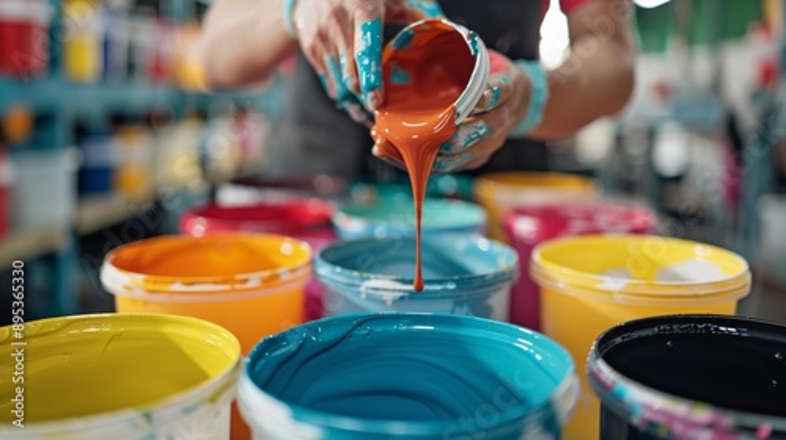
Could you work out the distance between the bucket rim at (635,286) and pixel (761,340)? Reply in plain English.
Answer:
I get 99 mm.
Could you work out the distance between the paint can at (214,280) and the magenta paint bucket at (271,222)? Reply in plain English.
Answer:
I get 294 mm.
Could you work out the distance between pixel (261,307) and pixel (351,297)? Reply in plain English.
Answer:
I get 68 mm.
